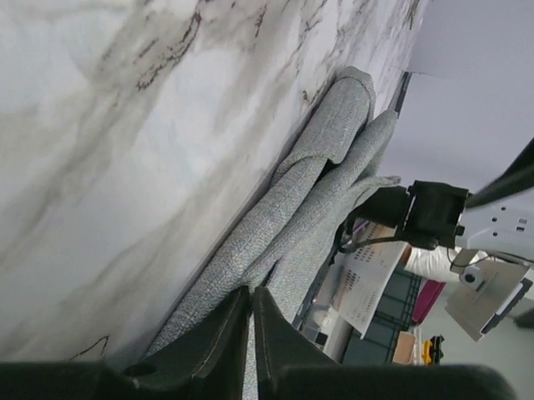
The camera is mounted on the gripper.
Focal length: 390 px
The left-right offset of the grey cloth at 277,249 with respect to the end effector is 12mm right.
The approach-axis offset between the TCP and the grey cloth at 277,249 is 12mm.
